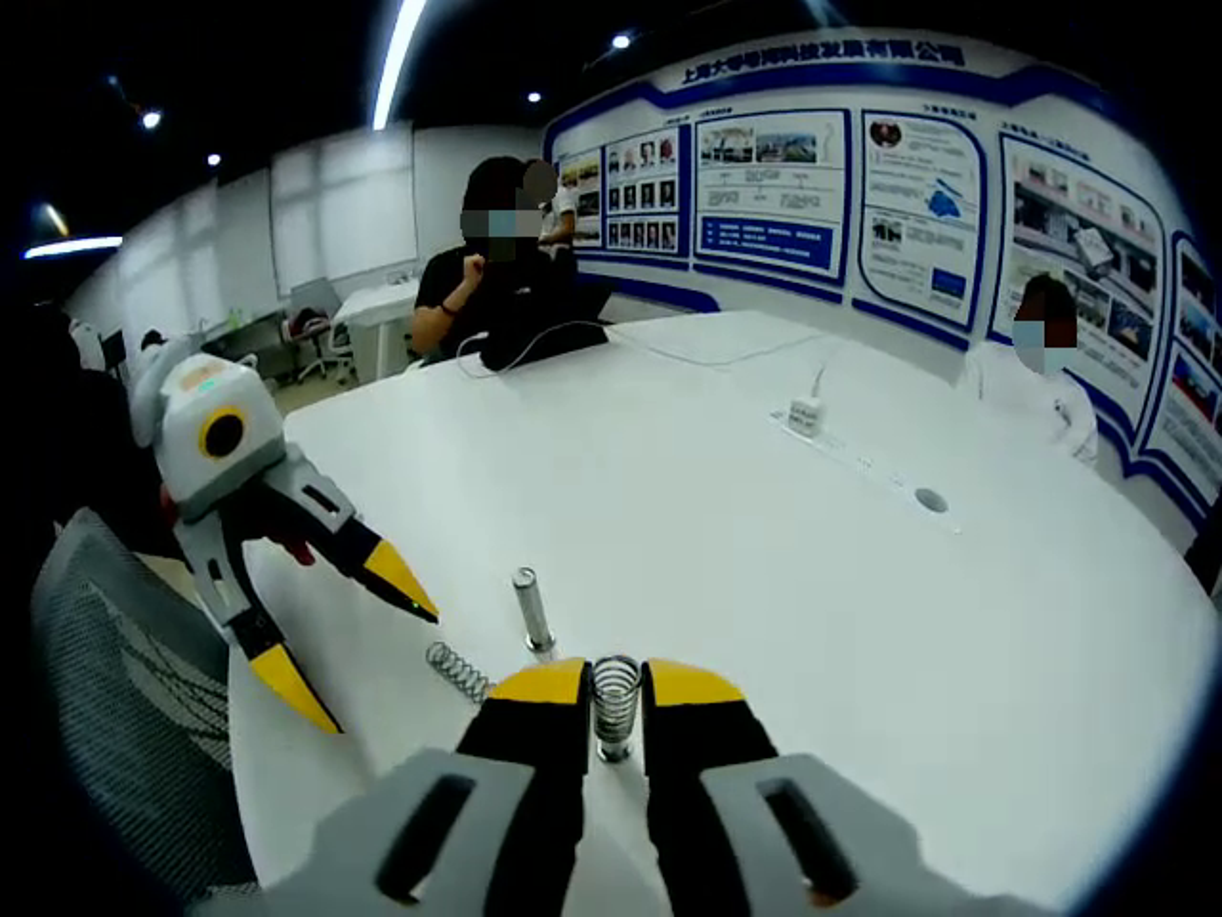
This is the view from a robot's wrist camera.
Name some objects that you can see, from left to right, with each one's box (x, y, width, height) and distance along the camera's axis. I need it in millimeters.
- gray mesh chair: [286, 277, 58, 105]; 2869 mm
- black laptop: [479, 279, 134, 94]; 612 mm
- metal rod: [514, 567, 42, 86]; 203 mm
- white power adapter: [789, 395, 36, 42]; 400 mm

